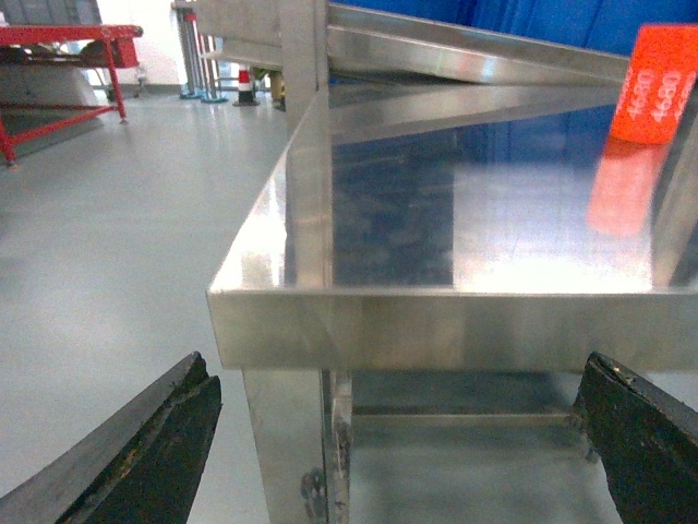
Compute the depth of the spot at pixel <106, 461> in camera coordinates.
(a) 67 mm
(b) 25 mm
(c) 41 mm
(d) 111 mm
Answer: a
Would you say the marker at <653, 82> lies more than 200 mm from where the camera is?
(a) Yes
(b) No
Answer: a
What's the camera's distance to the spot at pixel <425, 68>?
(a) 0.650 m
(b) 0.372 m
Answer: a
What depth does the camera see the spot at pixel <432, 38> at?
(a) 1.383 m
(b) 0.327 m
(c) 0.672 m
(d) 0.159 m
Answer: c
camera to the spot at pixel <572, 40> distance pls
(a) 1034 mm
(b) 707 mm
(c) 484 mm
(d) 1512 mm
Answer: b
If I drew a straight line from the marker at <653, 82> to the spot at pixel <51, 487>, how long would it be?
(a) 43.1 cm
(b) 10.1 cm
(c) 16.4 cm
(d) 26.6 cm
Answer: a
